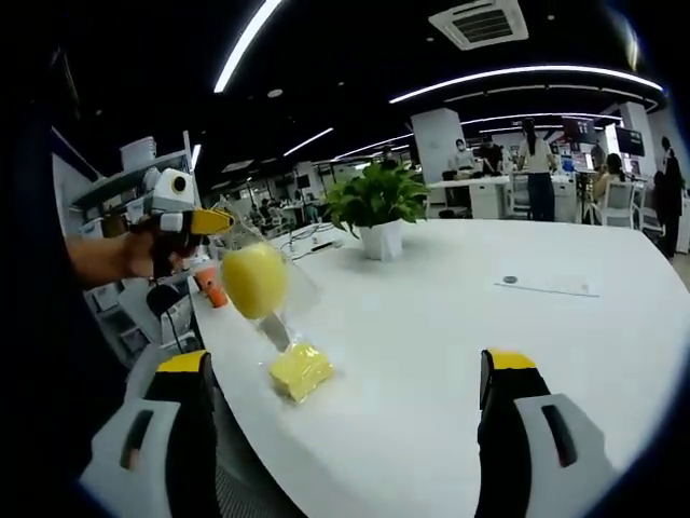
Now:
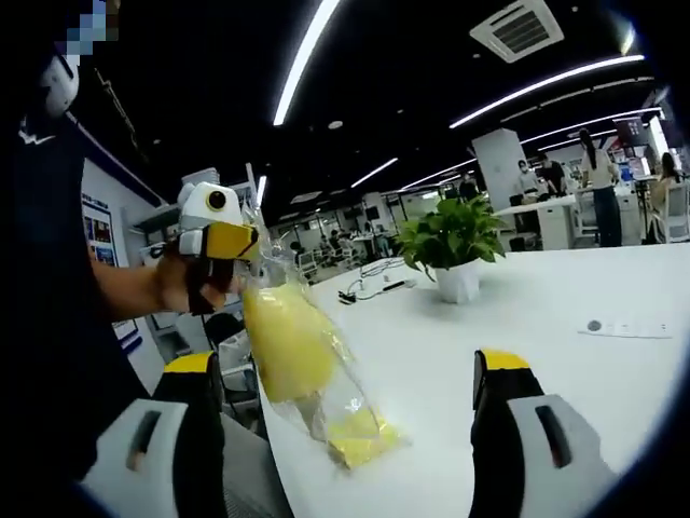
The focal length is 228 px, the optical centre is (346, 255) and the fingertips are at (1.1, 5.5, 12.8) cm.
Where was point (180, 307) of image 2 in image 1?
[145, 272]
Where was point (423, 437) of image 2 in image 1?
[355, 369]
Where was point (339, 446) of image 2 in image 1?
[283, 379]
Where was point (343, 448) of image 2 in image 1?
[287, 380]
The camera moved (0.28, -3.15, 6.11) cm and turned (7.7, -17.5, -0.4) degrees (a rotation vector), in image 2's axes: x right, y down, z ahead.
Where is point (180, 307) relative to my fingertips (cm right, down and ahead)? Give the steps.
Match in image 1: (145, 272)
Lens distortion: too large to triangulate
Estimated depth ≈ 22.2 cm
Right of the camera ≈ -20.6 cm
Down from the camera ≈ 6.4 cm
From the fingertips = (right, down, depth) - fingertips = (-20.6, 6.4, 22.2) - (1.1, 5.5, 12.8) = (-21.7, 0.9, 9.4) cm
Would the fingertips close on that exact spot? no
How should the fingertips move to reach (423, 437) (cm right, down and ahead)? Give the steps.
Match in image 1: (355, 369)
Lens distortion: too large to triangulate
Estimated depth ≈ 23.7 cm
Right of the camera ≈ 11.1 cm
Down from the camera ≈ 26.5 cm
From the fingertips = (right, down, depth) - fingertips = (11.1, 26.5, 23.7) - (1.1, 5.5, 12.8) = (10.0, 21.0, 10.9) cm
Would the fingertips close on that exact spot? no
